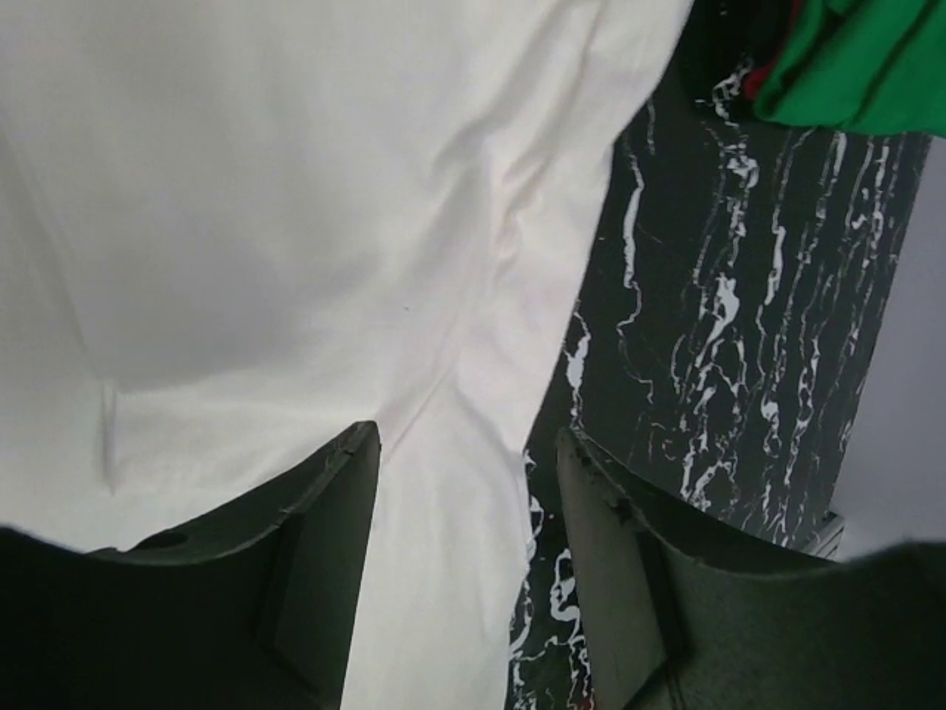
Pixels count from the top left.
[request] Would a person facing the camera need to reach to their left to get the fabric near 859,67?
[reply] Yes
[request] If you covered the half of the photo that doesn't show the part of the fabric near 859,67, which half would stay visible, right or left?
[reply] Right
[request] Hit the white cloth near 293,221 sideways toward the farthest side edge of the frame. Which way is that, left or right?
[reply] Right
